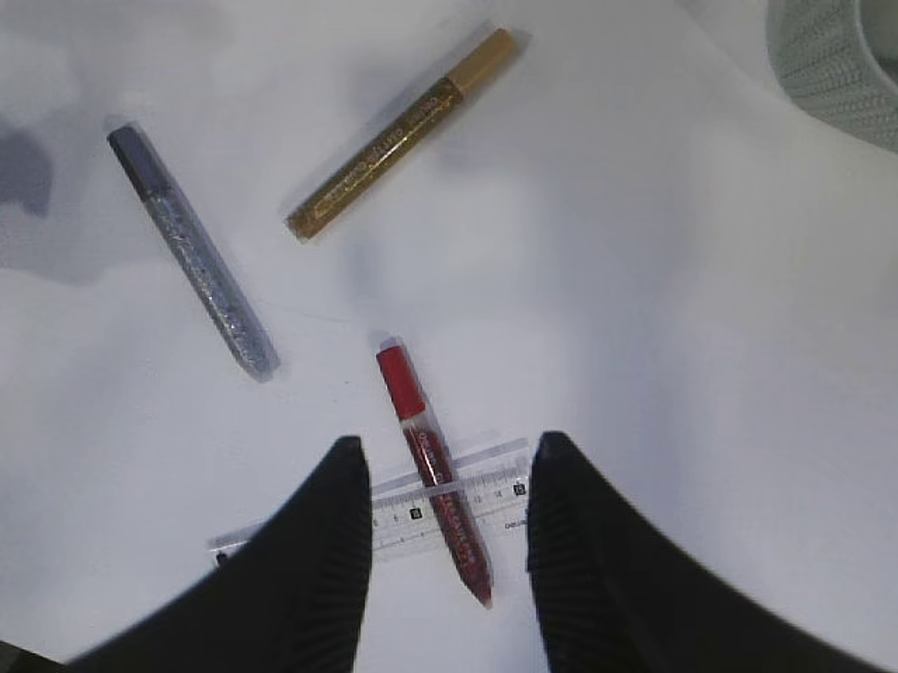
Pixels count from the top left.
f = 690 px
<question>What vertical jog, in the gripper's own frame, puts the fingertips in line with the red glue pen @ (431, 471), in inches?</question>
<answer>Moving 5.0 in down aligns it.</answer>
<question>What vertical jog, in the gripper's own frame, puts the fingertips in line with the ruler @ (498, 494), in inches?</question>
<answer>Moving 5.3 in down aligns it.</answer>
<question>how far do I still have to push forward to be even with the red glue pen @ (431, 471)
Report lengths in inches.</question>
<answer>6.3 in ahead.</answer>
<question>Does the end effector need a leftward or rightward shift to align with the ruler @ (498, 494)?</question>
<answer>I'm going with right.</answer>
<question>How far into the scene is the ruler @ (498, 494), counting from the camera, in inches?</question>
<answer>Roughly 12.5 in from the viewpoint.</answer>
